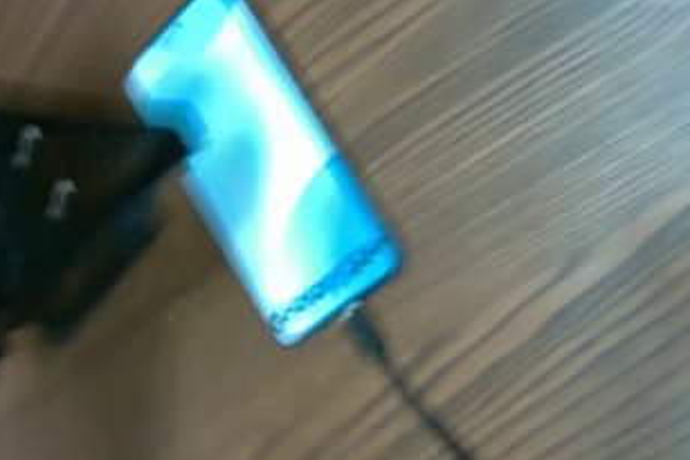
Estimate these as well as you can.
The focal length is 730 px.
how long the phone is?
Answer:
about 6.2 inches
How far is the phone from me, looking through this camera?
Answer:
about 12.9 inches
